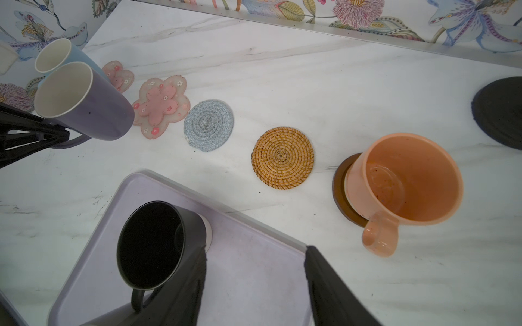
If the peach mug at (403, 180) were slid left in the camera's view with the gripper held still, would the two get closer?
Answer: Yes
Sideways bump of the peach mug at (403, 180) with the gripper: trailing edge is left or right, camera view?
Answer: Left
